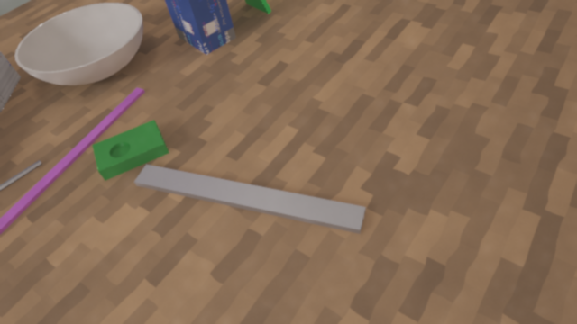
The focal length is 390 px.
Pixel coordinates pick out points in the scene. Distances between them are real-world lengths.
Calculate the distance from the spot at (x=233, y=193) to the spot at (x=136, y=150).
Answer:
About 4.4 inches
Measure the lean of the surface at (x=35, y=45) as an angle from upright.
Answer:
About 24°
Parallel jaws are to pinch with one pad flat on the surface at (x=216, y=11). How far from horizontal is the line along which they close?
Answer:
About 0°
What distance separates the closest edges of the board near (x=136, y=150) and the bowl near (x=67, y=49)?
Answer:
About 3.8 inches
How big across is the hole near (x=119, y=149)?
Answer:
About 0.8 inches
